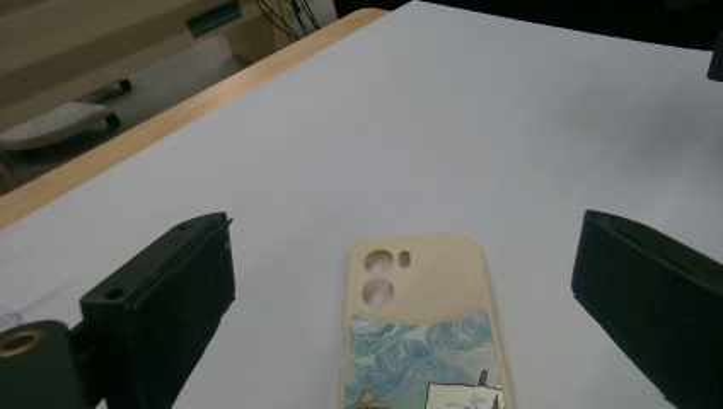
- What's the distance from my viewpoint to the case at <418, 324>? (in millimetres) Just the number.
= 191
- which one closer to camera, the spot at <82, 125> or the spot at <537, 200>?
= spot at <537, 200>
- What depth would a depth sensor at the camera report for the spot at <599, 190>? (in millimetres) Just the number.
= 252
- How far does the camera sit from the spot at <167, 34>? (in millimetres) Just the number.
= 1273
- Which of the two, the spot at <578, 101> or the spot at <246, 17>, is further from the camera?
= spot at <246, 17>
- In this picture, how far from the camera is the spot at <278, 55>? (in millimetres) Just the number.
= 520
